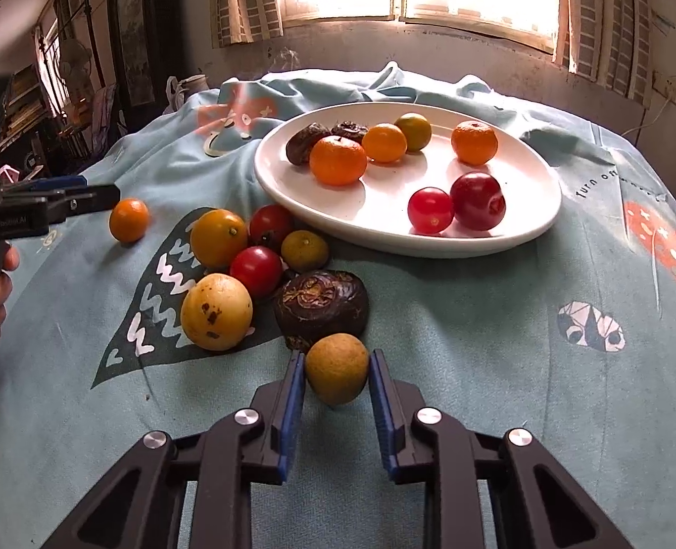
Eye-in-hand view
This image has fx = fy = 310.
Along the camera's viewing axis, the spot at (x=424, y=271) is 0.171 m out.
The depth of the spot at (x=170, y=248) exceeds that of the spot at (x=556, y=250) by 0.036 m.
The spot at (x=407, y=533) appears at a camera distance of 0.080 m.
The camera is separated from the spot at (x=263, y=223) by 0.182 m.
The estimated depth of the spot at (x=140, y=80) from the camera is 1.156 m.
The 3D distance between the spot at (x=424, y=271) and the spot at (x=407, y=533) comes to 0.136 m.
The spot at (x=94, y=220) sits 0.244 m from the camera.
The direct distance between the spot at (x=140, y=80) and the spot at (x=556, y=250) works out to 1.902 m.
